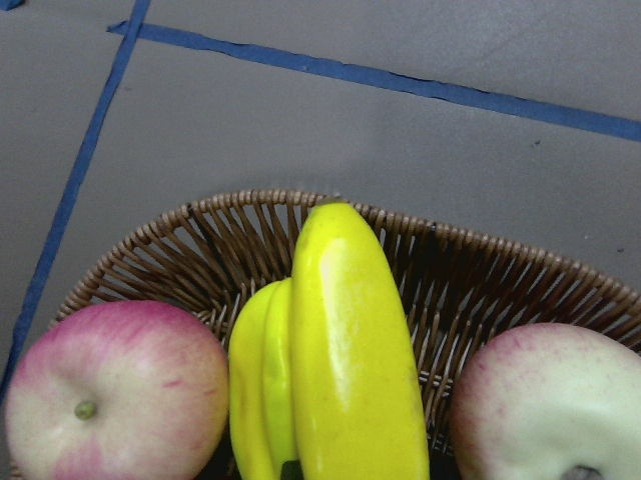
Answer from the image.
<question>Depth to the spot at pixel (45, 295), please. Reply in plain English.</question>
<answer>The camera's distance to the spot at pixel (45, 295) comes out to 26.5 centimetres.</answer>
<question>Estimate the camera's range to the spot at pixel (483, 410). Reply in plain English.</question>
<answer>As far as I can tell, the spot at pixel (483, 410) is 15.1 centimetres from the camera.</answer>
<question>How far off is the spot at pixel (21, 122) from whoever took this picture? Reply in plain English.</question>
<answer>The estimated depth of the spot at pixel (21, 122) from the camera is 28.6 centimetres.</answer>
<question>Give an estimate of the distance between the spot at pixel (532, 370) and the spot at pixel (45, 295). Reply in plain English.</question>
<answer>The spot at pixel (532, 370) and the spot at pixel (45, 295) sit about 25.4 centimetres from each other.</answer>
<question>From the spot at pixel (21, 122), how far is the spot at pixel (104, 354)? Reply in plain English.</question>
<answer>The estimated distance from the spot at pixel (104, 354) to the spot at pixel (21, 122) is 19.8 centimetres.</answer>
